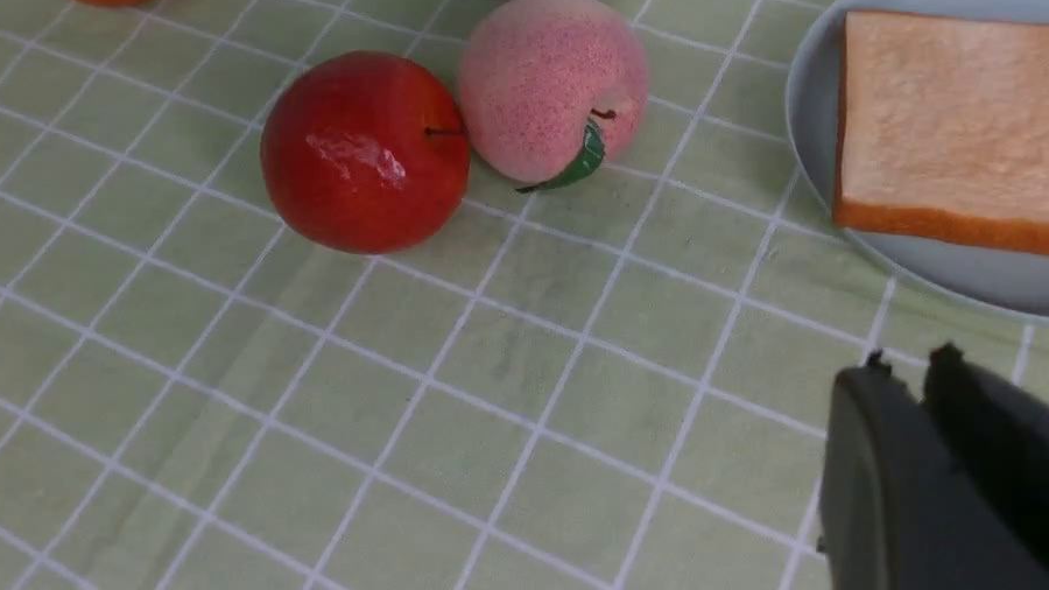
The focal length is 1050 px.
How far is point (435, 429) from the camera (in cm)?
39.7
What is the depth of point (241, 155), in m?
0.495
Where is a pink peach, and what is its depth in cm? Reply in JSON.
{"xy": [550, 78], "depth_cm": 39.9}
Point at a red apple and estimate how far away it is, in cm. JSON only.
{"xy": [364, 148], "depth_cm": 39.4}
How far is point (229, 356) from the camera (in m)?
0.432
